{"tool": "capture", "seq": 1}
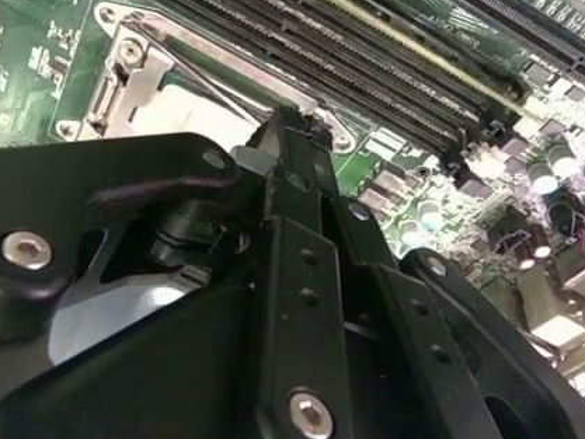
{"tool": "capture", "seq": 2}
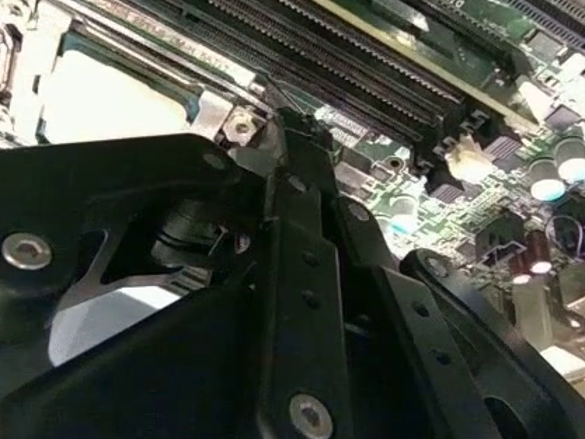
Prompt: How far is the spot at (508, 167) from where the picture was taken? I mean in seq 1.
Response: 8.0 inches.

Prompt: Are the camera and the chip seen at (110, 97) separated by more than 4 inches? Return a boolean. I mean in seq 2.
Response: True

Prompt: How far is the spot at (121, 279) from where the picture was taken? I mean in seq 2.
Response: 3.9 inches.

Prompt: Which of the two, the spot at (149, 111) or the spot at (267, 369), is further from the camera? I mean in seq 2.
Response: The spot at (149, 111).

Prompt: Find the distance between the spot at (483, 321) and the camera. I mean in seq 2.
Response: 4.3 inches.

